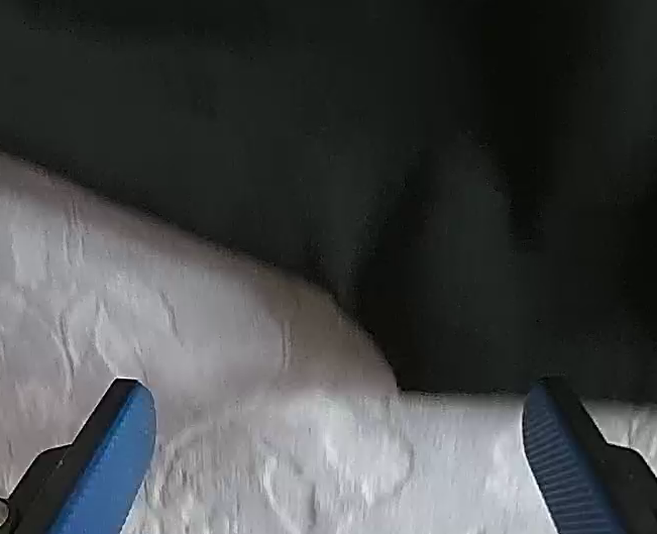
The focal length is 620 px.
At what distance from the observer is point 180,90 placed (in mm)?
181

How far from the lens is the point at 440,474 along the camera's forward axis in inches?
6.74

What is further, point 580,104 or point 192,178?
point 192,178

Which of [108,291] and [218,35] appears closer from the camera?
[218,35]

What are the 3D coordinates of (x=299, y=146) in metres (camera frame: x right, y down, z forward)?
(-0.008, -0.033, 0.167)

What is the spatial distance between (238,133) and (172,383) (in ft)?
0.281

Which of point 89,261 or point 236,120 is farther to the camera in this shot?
point 89,261

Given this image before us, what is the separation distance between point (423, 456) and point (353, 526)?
33 millimetres

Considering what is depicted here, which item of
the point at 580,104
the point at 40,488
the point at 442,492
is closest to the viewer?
the point at 40,488

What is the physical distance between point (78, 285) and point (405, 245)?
123 mm

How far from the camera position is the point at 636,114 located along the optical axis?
13.4cm

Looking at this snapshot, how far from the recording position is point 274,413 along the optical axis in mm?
188

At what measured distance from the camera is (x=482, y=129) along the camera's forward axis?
5.83 inches

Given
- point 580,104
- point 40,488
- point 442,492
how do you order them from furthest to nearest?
point 442,492, point 580,104, point 40,488

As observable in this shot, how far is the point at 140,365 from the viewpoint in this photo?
20.5 cm

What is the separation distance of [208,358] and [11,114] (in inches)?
4.55

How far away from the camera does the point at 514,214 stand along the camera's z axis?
148 millimetres

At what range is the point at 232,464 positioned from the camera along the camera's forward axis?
0.194m

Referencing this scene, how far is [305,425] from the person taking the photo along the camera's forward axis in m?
0.185

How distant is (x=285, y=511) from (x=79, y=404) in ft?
0.289

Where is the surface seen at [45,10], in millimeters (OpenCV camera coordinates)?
(-106, -93, 200)

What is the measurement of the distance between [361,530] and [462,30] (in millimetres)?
147

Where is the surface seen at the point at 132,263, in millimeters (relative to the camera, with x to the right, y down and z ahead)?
(-66, 0, 204)
